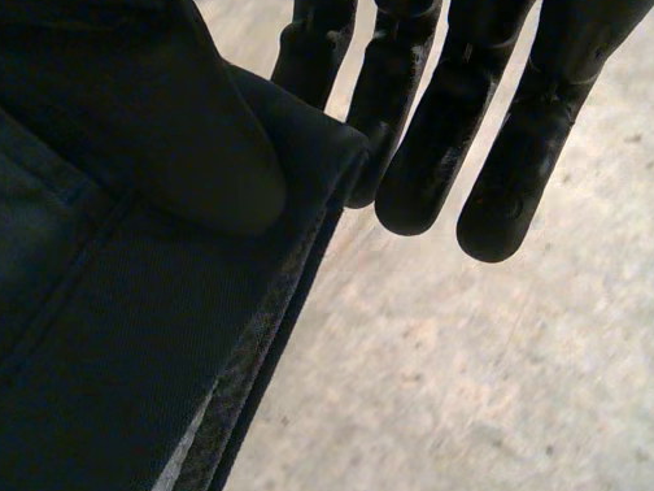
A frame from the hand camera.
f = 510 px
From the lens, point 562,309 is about 0.697 m away.
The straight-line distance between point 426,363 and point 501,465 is 0.153 m.
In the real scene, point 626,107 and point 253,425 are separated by 0.751 m, point to point.
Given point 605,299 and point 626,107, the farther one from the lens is point 626,107.
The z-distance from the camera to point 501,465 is 0.628 m.
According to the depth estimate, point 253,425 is 0.675 m from the camera.
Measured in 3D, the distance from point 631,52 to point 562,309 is 0.479 m.
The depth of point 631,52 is 0.848 m.
